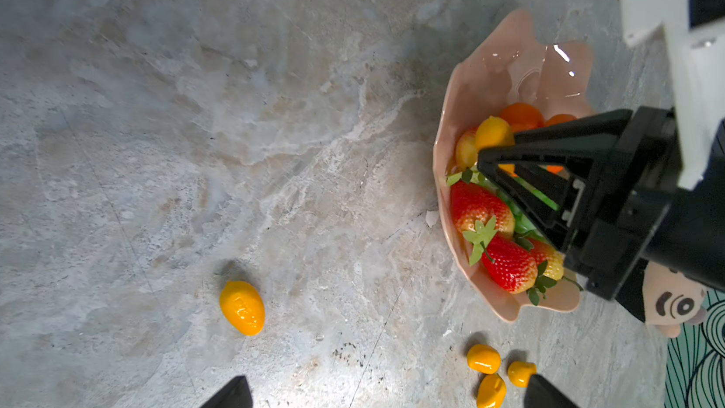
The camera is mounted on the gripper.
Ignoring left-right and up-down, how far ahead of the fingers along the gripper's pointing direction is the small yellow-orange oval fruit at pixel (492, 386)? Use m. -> 0.142m
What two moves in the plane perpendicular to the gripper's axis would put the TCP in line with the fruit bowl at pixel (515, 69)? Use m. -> 0.122m to the right and 0.082m up
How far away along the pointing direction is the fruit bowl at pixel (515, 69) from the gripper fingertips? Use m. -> 0.249m
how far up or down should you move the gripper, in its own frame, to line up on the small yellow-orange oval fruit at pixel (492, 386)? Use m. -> 0.200m down
